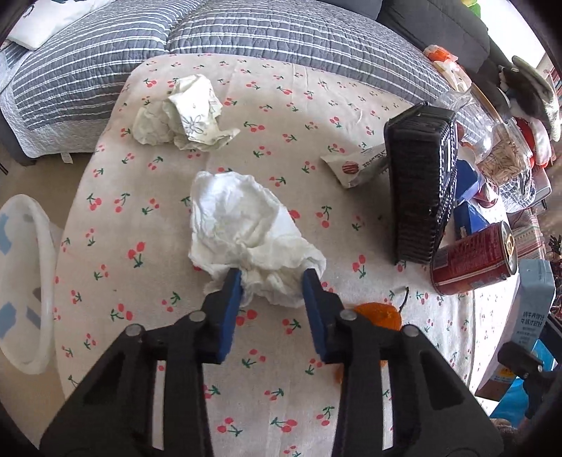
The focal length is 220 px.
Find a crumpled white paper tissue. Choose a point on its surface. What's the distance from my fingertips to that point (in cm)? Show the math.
Where the fingertips would meet: at (271, 277), depth: about 13.1 cm
Crumpled white paper tissue: at (246, 232), depth: about 12.0 cm
Ahead = object depth - fingertip depth = 12.0 - 13.1 = -1.1 cm
Right of the fingertips: about -1.4 cm
Down from the fingertips: about -2.9 cm
Distance = sqrt(ahead^2 + right^2 + down^2) = sqrt((-1.1)^2 + (-1.4)^2 + (-2.9)^2) = 3.4 cm
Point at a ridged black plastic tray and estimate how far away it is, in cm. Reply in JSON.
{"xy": [422, 183], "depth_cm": 10.5}
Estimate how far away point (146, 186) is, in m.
0.142
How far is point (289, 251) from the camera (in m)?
0.117
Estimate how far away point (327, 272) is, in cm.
14.4
